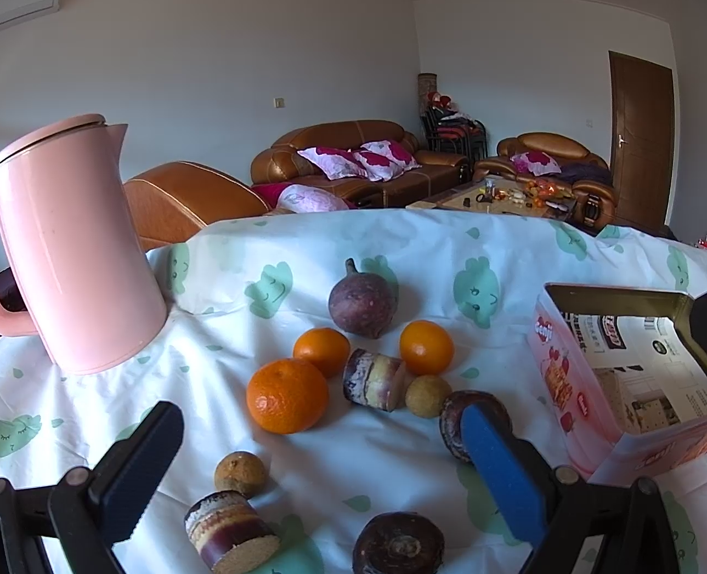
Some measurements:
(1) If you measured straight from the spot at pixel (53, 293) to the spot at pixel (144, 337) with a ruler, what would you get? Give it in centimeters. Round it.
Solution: Close to 10 centimeters.
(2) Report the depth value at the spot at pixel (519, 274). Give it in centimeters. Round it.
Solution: I'd estimate 28 centimeters.
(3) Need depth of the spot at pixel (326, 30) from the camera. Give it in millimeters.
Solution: I'd estimate 2617 millimeters.
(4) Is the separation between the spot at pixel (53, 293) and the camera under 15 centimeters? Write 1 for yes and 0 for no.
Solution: 0
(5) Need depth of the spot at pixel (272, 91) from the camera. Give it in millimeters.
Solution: Looks like 2418 millimeters.
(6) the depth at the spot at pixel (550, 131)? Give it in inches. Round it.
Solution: The depth is 130 inches.
